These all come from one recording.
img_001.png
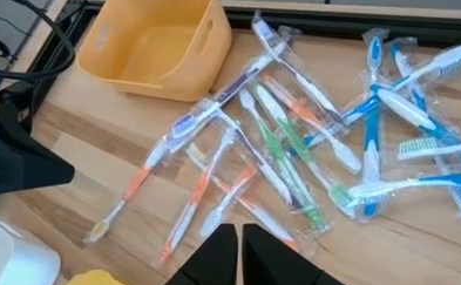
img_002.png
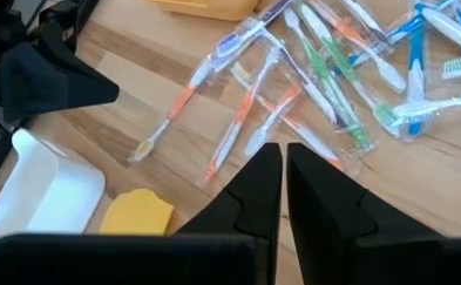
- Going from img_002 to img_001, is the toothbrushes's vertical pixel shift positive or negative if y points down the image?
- Positive.
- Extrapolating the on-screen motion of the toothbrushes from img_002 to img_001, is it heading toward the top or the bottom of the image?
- The bottom.
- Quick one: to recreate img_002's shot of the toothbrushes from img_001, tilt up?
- No.
